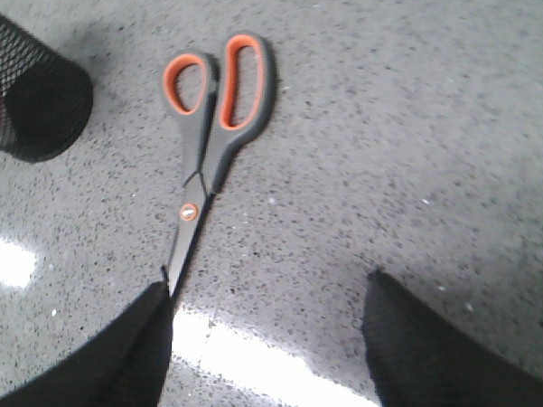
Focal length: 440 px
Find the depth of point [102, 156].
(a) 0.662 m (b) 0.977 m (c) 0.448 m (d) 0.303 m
d
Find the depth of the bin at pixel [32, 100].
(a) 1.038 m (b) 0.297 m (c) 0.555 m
b
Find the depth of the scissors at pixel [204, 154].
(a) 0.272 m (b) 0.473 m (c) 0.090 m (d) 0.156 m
a
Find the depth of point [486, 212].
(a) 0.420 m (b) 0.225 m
b
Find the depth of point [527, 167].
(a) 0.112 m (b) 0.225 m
b
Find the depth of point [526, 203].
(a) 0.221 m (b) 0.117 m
a
